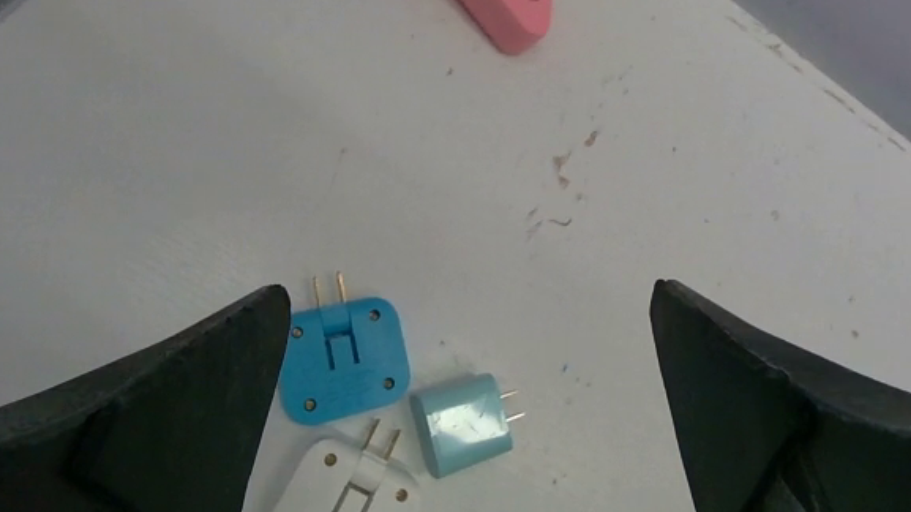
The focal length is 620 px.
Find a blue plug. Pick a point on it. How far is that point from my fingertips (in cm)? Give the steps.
Where the fingertips would meet: at (471, 292), depth ≈ 14.8 cm
Blue plug: at (344, 356), depth ≈ 31.0 cm
Ahead = object depth − fingertip depth = 31.0 − 14.8 = 16.2 cm
Right of the fingertips ≈ -7.3 cm
Down from the fingertips ≈ 5.9 cm
Straight-line distance = √(ahead² + right² + down²) = √(16.2² + (-7.3)² + 5.9²) = 18.7 cm
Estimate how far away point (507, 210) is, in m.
0.385
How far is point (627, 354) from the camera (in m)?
0.387
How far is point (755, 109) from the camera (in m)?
0.493
